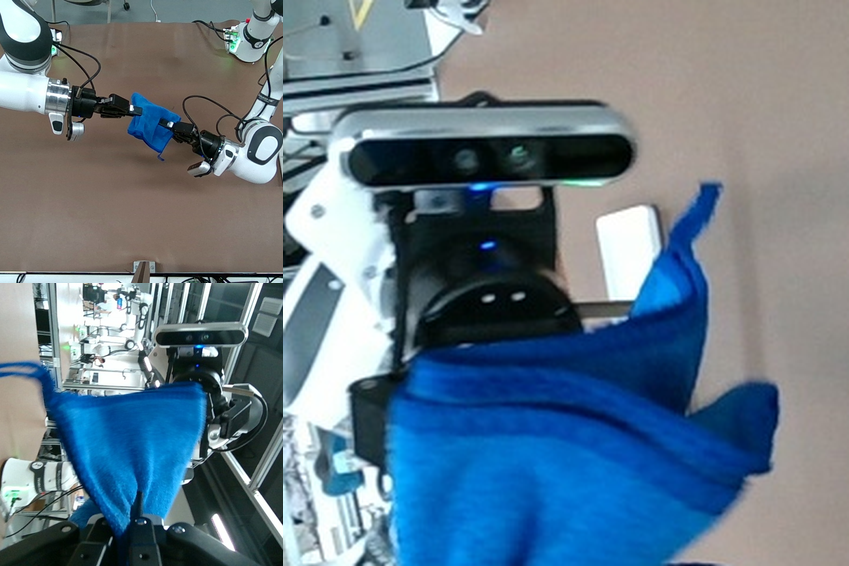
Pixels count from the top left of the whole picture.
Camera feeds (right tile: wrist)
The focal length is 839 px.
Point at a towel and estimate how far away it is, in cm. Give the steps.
Position in the image: (567, 511)
Endpoints: (396, 541), (734, 499)
Apparent size = √((734 − 396)² + (541 − 499)²) = 341 px
Physical size ≈ 6.0 cm
Distance from the camera = focal length × physical size / apparent size = 839 × 6.0 / 341 = 14.8 cm
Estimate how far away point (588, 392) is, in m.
0.145
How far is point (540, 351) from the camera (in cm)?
15.4
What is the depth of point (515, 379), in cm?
14.7
